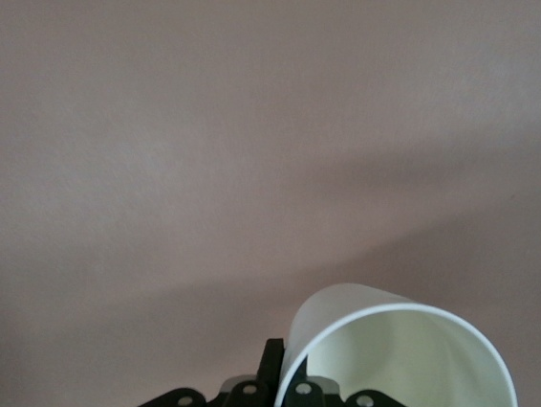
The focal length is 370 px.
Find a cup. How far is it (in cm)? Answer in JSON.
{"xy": [411, 373], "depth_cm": 18.5}
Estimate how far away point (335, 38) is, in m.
0.276
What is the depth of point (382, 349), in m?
0.203
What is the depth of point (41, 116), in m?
0.272
